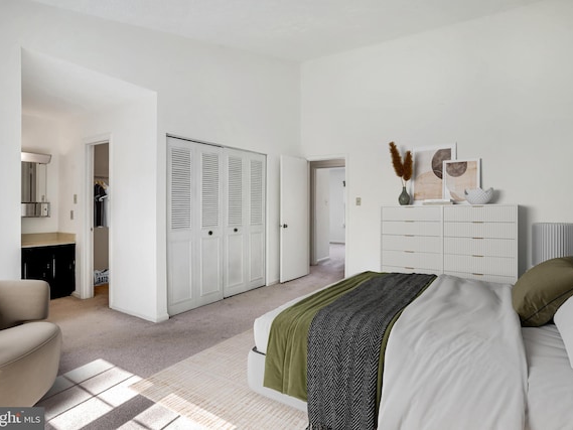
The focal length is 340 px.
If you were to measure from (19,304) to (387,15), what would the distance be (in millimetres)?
4255

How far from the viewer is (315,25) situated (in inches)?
153

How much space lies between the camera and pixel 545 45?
12.0 feet

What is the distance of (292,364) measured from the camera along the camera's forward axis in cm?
170

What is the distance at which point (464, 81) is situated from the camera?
4.11 m

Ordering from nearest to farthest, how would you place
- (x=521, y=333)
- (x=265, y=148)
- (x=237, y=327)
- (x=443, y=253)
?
1. (x=521, y=333)
2. (x=237, y=327)
3. (x=443, y=253)
4. (x=265, y=148)

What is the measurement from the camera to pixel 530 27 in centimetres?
373

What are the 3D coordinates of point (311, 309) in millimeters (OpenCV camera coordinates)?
(143, 533, 1888)

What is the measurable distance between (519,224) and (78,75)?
15.7 ft

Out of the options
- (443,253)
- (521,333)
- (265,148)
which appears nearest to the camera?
(521,333)

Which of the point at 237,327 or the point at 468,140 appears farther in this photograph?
the point at 468,140

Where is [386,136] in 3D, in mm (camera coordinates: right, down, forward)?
(1396, -1097, 4657)

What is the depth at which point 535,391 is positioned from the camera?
3.74 feet

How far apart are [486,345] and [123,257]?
3.50 metres

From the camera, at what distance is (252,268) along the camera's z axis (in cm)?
460

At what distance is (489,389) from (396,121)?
3973 mm

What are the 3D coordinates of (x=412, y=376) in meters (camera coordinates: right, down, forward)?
(0.51, 0.65, 1.35)

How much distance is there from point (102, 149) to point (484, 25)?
551 centimetres

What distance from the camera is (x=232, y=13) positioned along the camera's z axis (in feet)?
10.9

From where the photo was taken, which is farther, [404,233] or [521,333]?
[404,233]

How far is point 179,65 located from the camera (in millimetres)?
3589

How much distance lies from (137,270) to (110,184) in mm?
1027

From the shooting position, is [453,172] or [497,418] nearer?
[497,418]
